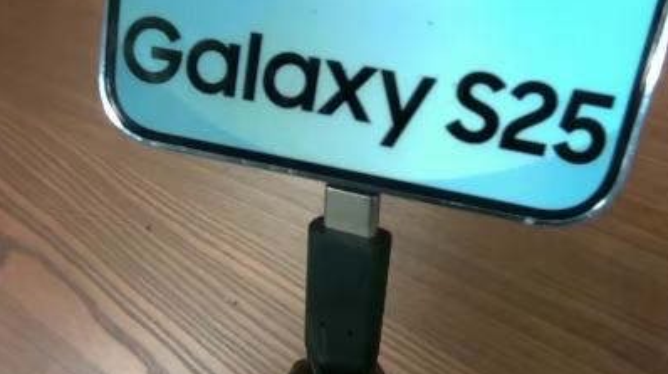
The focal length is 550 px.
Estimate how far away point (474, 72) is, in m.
0.07
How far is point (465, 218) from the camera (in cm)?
36.5
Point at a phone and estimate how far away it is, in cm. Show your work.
Pixel: (395, 39)
Edge pixels: (103, 54), (665, 54)
Span in pixels = 665 - 103 = 562 px
Real span: about 7.4 cm
Depth = focal length * real span / span in pixels = 550 * 7.4 / 562 = 7.2 cm
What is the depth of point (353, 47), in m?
0.07
